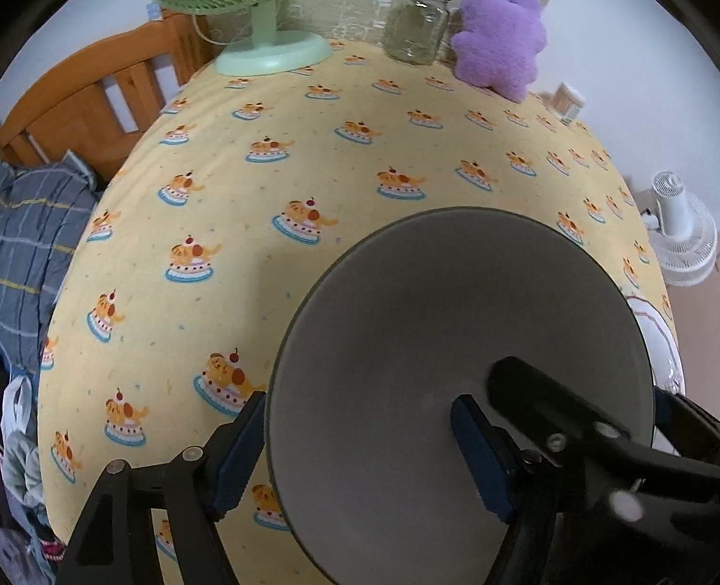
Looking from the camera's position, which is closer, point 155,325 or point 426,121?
point 155,325

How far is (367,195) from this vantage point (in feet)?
0.691

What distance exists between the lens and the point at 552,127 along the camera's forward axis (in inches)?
13.11

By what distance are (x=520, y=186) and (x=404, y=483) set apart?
10.91 inches

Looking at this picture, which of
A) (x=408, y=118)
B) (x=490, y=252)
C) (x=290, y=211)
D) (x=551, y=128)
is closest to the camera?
(x=490, y=252)

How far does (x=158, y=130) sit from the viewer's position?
0.736ft

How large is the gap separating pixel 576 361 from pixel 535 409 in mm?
45

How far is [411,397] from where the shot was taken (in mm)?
105

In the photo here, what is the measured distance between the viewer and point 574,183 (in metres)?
0.275

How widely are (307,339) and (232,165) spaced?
204 millimetres

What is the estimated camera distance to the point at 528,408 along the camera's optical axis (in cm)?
7.2

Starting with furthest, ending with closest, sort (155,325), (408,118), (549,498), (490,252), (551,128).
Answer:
(551,128) > (408,118) > (155,325) > (490,252) > (549,498)

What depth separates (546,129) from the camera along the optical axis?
323 mm

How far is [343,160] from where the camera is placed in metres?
0.224

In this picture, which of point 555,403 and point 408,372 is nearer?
point 555,403

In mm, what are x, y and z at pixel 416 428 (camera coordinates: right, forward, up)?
(22, 104, -53)

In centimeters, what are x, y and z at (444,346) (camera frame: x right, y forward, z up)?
(3.3, 10.9, -2.1)

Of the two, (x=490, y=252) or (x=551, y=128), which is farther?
(x=551, y=128)

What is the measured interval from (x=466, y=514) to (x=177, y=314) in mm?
192

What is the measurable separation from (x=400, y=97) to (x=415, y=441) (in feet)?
1.109

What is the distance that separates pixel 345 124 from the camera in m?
0.246

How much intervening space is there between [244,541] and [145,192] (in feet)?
0.891

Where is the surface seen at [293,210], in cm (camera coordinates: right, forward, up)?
(-4.7, 19.8, 5.9)
